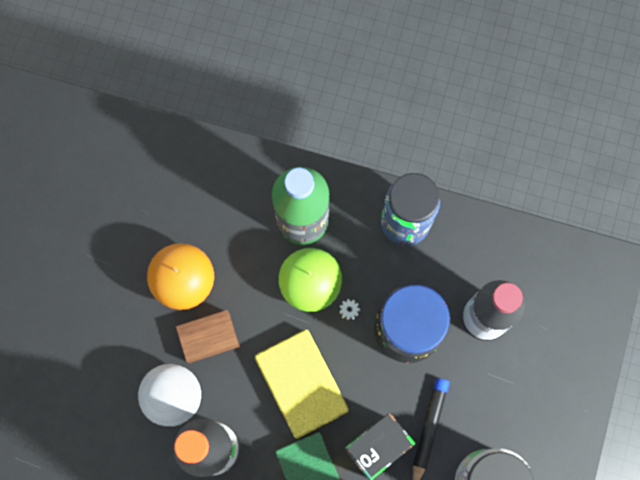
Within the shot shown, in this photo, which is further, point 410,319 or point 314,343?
point 314,343

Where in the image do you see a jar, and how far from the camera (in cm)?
(410, 209), 113.4 cm

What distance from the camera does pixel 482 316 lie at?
1.118m

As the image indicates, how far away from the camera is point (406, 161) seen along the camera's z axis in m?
1.944

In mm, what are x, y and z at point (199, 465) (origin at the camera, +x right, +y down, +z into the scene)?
(-123, 230, 1034)

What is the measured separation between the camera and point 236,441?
1.158 m

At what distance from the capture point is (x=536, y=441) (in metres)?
1.206

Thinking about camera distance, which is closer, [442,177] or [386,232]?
[386,232]

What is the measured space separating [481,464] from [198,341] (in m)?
0.359

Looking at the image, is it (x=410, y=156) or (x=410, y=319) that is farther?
(x=410, y=156)

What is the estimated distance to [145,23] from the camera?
2005 mm

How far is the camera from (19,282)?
1248 millimetres

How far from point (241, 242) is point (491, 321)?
332 millimetres

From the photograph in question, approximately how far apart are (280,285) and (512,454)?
1.076 ft

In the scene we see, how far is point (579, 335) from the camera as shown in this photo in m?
1.233

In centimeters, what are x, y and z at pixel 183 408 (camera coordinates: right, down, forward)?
(-15.6, 19.2, 115.5)

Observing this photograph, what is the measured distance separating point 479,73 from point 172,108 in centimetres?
60.3

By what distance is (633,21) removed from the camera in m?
2.004
